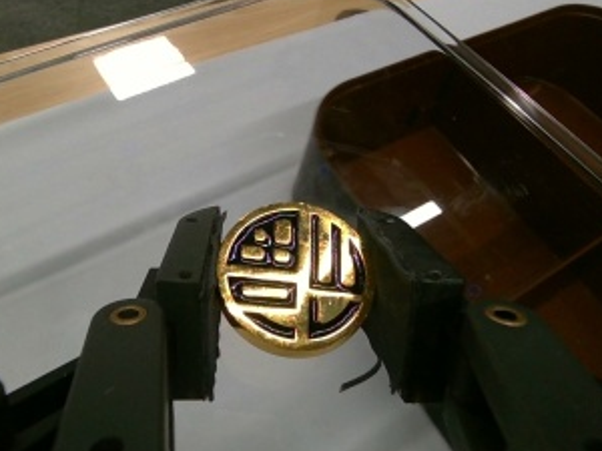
camera-to-pixel <25, 225> distance ... 8.9 inches.
camera-to-pixel <358, 361> distance ... 8.9 inches.
camera-to-pixel <7, 13> distance ... 46.7 inches.
camera-to-round gold knob near <293, 279> distance ... 3.5 inches.
